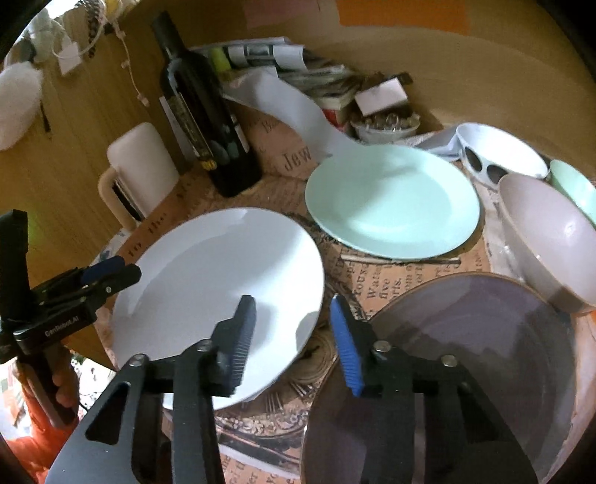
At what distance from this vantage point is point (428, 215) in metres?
0.191

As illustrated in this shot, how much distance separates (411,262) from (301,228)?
9.3 centimetres

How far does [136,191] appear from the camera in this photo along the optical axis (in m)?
0.258

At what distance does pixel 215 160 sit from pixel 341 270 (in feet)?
0.675

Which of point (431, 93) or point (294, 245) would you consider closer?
point (294, 245)

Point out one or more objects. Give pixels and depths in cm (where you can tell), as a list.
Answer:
- mint plate [390, 201]: 21.4 cm
- pale bowl [548, 238]
- dotted white bowl [498, 148]
- mint bowl [574, 185]
- grey-purple plate [466, 335]: 10.7 cm
- large white plate [222, 272]: 20.0 cm

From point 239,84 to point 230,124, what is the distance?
55mm

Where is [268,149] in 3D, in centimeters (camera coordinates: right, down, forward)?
(-2.7, -12.6, 27.6)

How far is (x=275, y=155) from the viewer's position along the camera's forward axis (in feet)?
0.901

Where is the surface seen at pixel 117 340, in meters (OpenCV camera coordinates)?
(-0.144, 0.078, 0.143)

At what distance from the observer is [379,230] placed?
0.193m

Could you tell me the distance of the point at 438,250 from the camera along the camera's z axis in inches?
6.04

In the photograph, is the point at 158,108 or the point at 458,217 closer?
the point at 458,217

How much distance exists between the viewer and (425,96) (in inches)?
10.14

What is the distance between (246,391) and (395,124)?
325mm

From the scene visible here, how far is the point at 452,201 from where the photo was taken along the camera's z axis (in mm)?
191

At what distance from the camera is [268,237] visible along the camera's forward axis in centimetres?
20.4

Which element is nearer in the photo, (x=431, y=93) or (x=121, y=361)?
(x=121, y=361)
